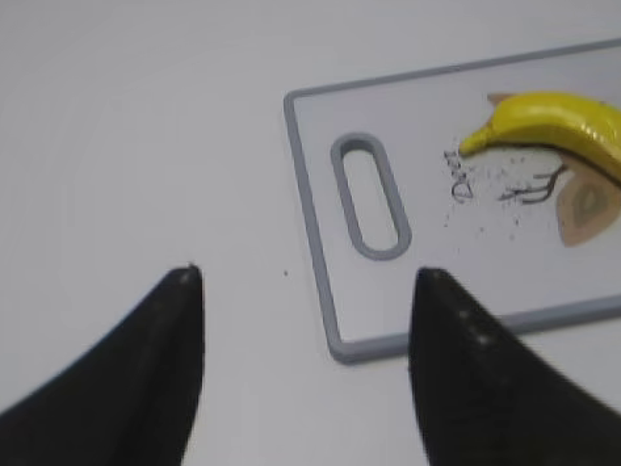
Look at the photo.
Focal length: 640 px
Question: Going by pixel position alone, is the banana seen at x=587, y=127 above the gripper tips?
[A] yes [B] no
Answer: A

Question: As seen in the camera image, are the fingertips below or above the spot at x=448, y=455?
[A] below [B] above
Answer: B

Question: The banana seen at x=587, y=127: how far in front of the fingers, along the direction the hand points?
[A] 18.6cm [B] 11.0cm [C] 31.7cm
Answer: C

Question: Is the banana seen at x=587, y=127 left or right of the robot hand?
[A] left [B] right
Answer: B

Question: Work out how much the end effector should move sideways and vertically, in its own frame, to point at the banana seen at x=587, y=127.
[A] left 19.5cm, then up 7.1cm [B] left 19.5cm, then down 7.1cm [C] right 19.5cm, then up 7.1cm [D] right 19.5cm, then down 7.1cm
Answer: D

